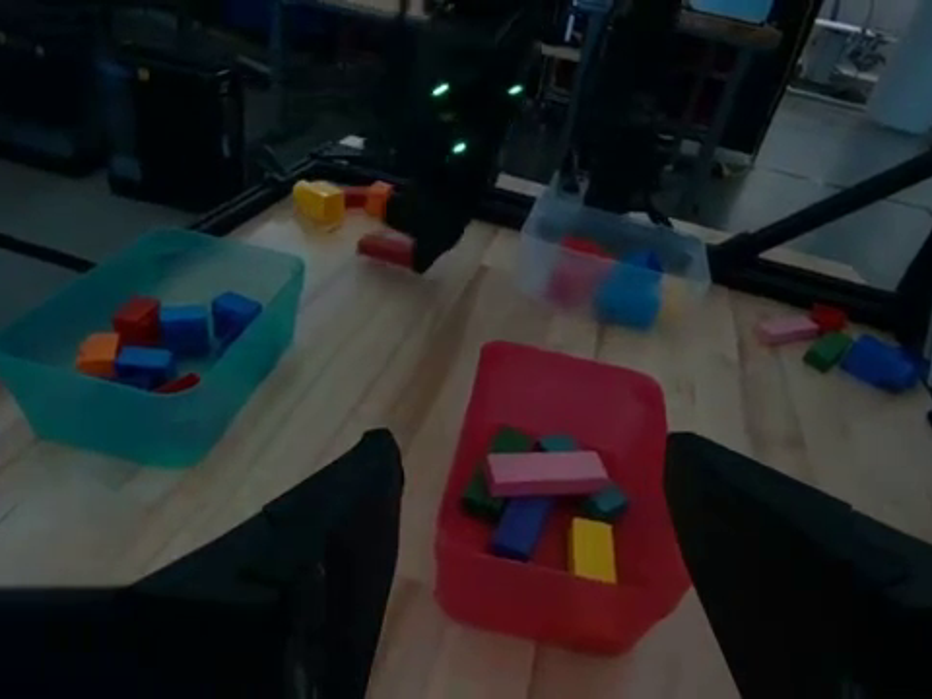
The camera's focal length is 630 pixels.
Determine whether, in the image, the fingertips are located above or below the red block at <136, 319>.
Below
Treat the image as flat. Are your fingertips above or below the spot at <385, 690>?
Above
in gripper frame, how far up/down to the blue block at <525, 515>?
16.5 centimetres down
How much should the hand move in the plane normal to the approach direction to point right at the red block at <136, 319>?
25.7 centimetres left, 7.2 centimetres down
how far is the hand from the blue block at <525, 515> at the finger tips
About 28.1 centimetres
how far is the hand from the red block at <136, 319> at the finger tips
About 42.2 centimetres
